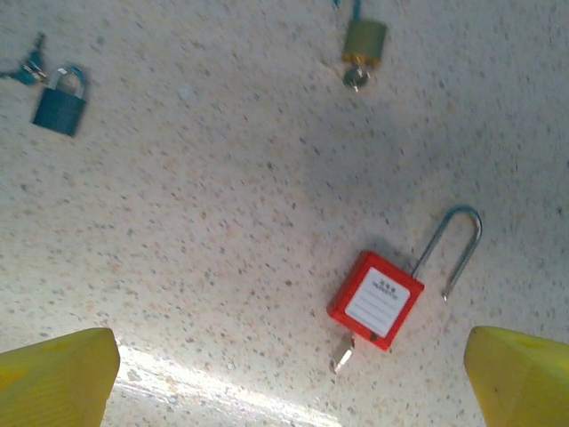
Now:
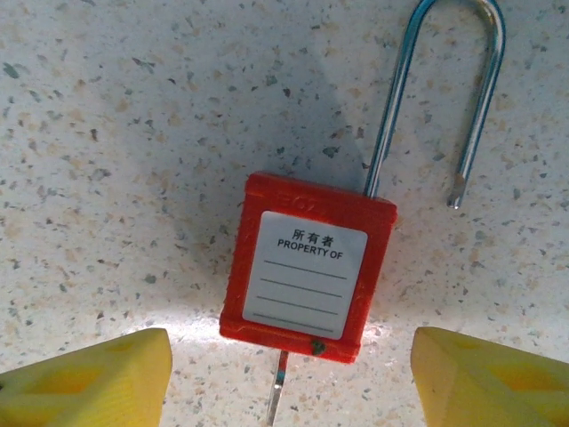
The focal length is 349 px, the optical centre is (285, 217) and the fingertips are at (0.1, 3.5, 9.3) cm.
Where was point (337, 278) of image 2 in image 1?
[392, 308]
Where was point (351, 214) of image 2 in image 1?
[405, 282]
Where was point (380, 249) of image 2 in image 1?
[413, 301]
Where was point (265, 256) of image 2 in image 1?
[365, 287]
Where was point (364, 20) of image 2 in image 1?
[428, 205]
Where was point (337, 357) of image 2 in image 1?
[381, 346]
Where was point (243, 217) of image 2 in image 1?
[359, 266]
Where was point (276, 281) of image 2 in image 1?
[366, 300]
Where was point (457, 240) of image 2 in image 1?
[440, 315]
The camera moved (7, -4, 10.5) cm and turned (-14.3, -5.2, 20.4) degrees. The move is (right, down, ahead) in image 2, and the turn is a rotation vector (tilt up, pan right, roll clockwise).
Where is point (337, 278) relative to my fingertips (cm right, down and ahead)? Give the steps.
Match in image 1: (392, 308)
Lens distortion: small
Corrected for the turn = (392, 308) rotated by (14.3, 5.2, -20.4) degrees = (435, 173)
Shift in y = 173 − 278 = -105 px
Pixels from centre = 173 − 217 = -44 px
Depth = (focal length × move down − pixels from centre × move ahead) ÷ shift = (349 × (-4) − (-44) × 10.5) ÷ (-105) = (-1396 − (-462)) ÷ (-105) = -934 ÷ (-105) = 8.9 cm
Right of the camera = (x − centre x) × depth ÷ focal length = (337 − 285) × 8.9 ÷ 349 = 1.3 cm
Down from the camera = (y − centre y) × depth ÷ focal length = (278 − 217) × 8.9 ÷ 349 = 1.6 cm
Offset = (right, down, depth) − fingertips = (1.3, 1.6, 8.9) − (0.1, 3.5, 9.3) = (1.2, -1.9, -0.4) cm
If I closed now, would that point be between the fingertips? no
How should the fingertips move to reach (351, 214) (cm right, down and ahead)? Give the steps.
Match in image 1: (405, 282)
Lens distortion: small
Corrected for the turn = (405, 282) rotated by (14.3, 5.2, -20.4) degrees = (441, 143)
Shift in x = 441 − 351 = 90 px
Pixels from centre = 441 − 285 = 156 px
Depth = (focal length × move right − pixels from centre × move ahead) ÷ shift = (349 × 7 − 156 × 10.5) ÷ 90 = (2443 − 1638) ÷ 90 = 805 ÷ 90 = 8.9 cm
Right of the camera = (x − centre x) × depth ÷ focal length = (351 − 285) × 8.9 ÷ 349 = 1.7 cm
Down from the camera = (y − centre y) × depth ÷ focal length = (214 − 217) × 8.9 ÷ 349 = -0.1 cm
Offset = (right, down, depth) − fingertips = (1.7, -0.1, 8.9) − (0.1, 3.5, 9.3) = (1.6, -3.6, -0.4) cm
If I closed now, would that point be between the fingertips? no
